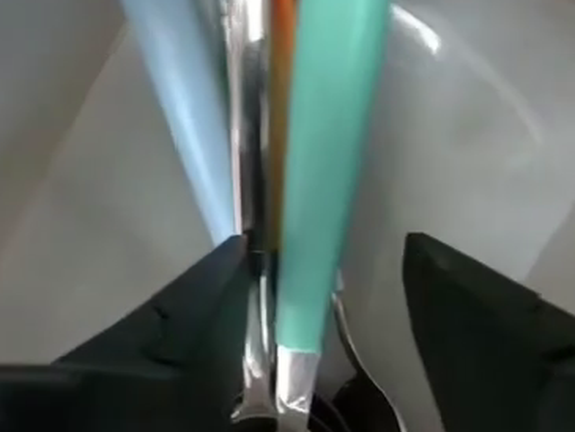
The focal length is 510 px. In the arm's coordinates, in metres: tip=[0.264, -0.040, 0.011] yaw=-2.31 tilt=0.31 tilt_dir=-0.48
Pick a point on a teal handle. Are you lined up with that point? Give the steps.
Teal handle: at (326, 114)
Going straight down, the gripper lands at: (328, 254)
Error right in the image ~ -0.001 m
Error up in the image ~ 0.029 m
Image right, in the arm's axes = (cos(yaw), sin(yaw)) = (cos(-2.31), sin(-2.31)) = (-0.674, -0.739)
Image up, in the arm's axes = (-sin(yaw), cos(yaw)) = (0.739, -0.674)
Move = error right * image right + error up * image up = -0.001 * (-0.674, -0.739) + 0.029 * (0.739, -0.674) = (0.022, -0.019) m
Goal = tip + move = (0.264, -0.040) + (0.022, -0.019) = (0.286, -0.059) m
Distance to move = sqrt(0.022**2 + (-0.019)**2) = 0.029 m
Lined up (within 0.02 m)? 0.029 >= 0.02, so no
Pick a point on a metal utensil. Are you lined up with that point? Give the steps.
Metal utensil: at (238, 67)
Going straight down, the gripper lands at: (328, 254)
Error right in the image ~ -0.017 m
Error up in the image ~ 0.038 m
Image right, in the arm's axes = (cos(yaw), sin(yaw)) = (cos(-2.31), sin(-2.31)) = (-0.674, -0.739)
Image up, in the arm's axes = (-sin(yaw), cos(yaw)) = (0.739, -0.674)
Move = error right * image right + error up * image up = -0.017 * (-0.674, -0.739) + 0.038 * (0.739, -0.674) = (0.040, -0.013) m
Goal = tip + move = (0.264, -0.040) + (0.040, -0.013) = (0.304, -0.053) m
Distance to move = sqrt(0.040**2 + (-0.013)**2) = 0.042 m
Lined up (within 0.02 m)? 0.042 >= 0.02, so no
